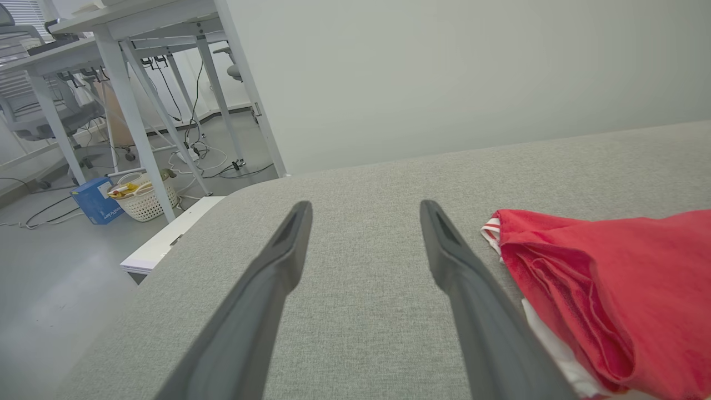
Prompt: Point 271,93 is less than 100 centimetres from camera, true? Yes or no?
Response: Yes

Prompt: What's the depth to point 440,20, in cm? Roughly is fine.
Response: 56 centimetres

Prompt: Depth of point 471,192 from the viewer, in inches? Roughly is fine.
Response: 13 inches

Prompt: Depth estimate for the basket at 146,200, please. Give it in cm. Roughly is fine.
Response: 124 centimetres

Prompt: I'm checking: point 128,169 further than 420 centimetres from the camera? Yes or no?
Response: No

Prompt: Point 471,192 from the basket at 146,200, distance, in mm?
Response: 1448 millimetres

